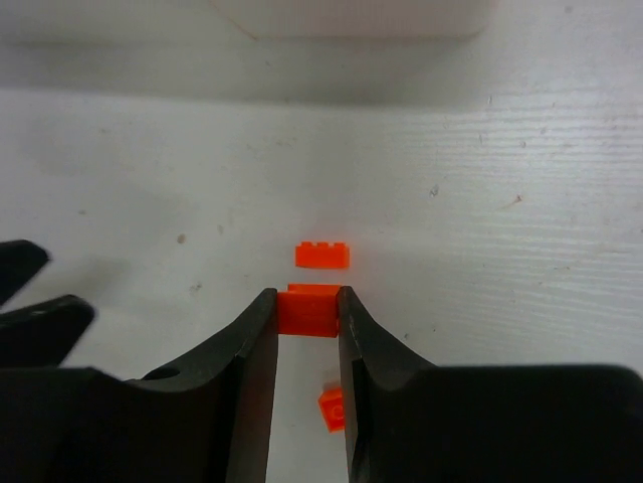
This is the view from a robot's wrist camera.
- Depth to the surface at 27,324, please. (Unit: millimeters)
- 121mm.
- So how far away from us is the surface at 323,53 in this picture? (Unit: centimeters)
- 17.8cm.
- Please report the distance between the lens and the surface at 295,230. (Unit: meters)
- 0.188m.
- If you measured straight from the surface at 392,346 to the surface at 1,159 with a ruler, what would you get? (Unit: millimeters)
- 278mm.
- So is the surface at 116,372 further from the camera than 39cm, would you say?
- No.
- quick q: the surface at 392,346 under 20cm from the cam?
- Yes.
